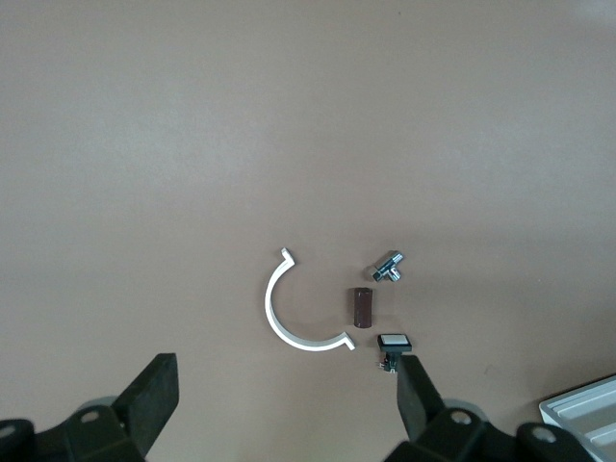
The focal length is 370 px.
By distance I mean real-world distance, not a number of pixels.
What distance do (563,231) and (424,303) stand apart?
25.9 cm

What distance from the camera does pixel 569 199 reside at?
1.996 feet

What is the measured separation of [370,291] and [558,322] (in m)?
0.339

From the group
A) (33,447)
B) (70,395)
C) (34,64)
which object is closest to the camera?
(33,447)

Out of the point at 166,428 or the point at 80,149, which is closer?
the point at 80,149

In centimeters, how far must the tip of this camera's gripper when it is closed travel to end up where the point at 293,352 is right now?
48.7

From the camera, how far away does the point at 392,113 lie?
0.582 metres

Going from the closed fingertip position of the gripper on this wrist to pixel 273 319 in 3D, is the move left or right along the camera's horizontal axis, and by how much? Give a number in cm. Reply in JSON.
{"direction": "left", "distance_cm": 5.0}

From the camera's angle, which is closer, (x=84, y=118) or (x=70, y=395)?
(x=84, y=118)

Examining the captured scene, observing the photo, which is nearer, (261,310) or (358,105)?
(358,105)

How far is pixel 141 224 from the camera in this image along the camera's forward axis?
0.595 m

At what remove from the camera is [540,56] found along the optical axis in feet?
1.890

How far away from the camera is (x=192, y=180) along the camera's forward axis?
0.588 metres

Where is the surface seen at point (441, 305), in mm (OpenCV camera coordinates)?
(220, 119, 627)

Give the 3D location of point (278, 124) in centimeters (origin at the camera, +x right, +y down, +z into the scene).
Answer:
(-5.0, -17.2, 58.0)

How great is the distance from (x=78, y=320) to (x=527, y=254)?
75.7 centimetres

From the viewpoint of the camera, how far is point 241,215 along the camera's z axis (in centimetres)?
59.8

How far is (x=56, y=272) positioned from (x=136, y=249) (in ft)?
0.451

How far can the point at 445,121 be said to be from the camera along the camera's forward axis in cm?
58.6

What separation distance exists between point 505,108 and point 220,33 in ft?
1.499

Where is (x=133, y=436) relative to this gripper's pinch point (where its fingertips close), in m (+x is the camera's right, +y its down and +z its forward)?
(-0.046, 0.001, -0.048)

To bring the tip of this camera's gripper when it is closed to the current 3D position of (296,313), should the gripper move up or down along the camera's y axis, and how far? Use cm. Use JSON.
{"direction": "down", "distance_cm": 6.8}

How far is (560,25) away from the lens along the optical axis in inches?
22.47

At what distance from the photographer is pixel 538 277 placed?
62.5cm

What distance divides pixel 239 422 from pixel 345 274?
1.045 ft

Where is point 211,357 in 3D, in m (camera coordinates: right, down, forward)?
(-0.169, 0.207, 0.628)

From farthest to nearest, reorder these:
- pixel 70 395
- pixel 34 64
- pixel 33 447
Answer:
1. pixel 70 395
2. pixel 34 64
3. pixel 33 447
